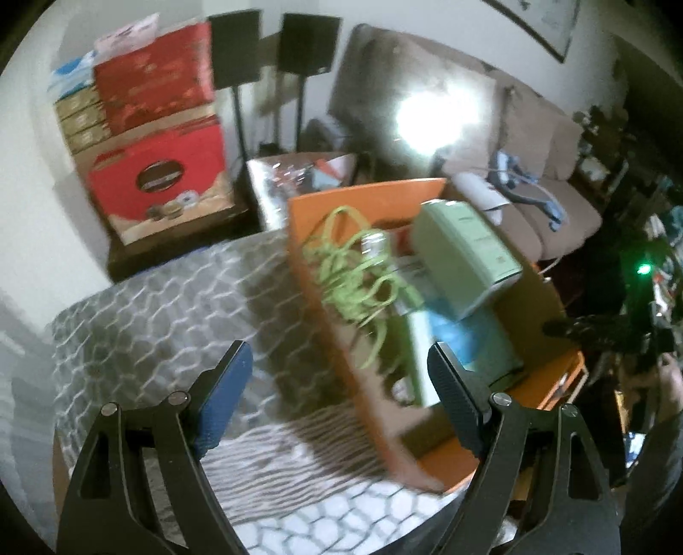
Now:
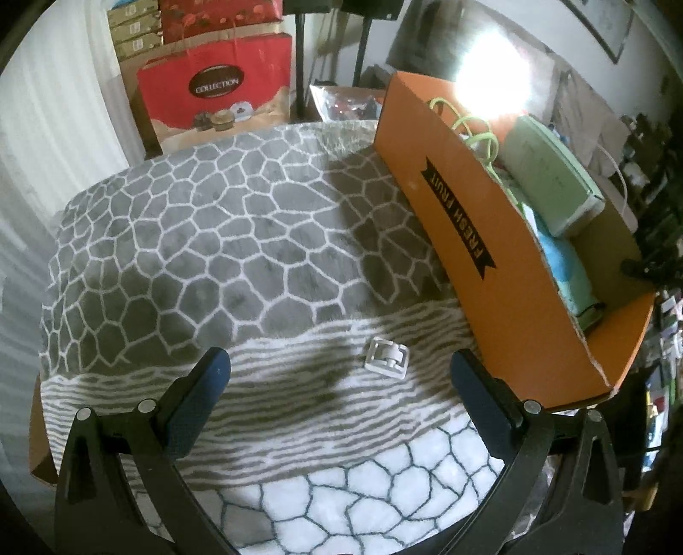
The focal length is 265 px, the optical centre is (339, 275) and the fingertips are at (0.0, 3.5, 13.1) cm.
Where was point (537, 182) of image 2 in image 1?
[443, 268]
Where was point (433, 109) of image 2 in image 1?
[329, 228]
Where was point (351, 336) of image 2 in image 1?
[271, 436]
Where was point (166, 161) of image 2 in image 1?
[126, 290]
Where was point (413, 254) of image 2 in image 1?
[316, 367]
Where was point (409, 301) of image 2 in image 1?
[312, 407]
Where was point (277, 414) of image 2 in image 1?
[231, 486]
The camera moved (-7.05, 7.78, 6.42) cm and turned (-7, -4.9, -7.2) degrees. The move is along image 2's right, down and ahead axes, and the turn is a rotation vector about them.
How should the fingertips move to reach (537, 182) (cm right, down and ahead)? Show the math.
In image 1: (443, 268)
Lens distortion: too large to triangulate
Depth: about 21.4 cm
Right of the camera: about 21.5 cm
Down from the camera: about -10.1 cm
Offset = (right, down, depth) - fingertips = (21.5, -10.1, 21.4) - (0.0, 3.5, 13.1) = (21.5, -13.6, 8.3) cm
Between the fingers? no
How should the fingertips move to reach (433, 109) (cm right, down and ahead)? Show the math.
In image 1: (329, 228)
Lens distortion: too large to triangulate
Depth: about 23.6 cm
Right of the camera: about 10.5 cm
Down from the camera: about -18.3 cm
Offset = (right, down, depth) - fingertips = (10.5, -18.3, 23.6) - (0.0, 3.5, 13.1) = (10.5, -21.8, 10.5) cm
Between the fingers? no
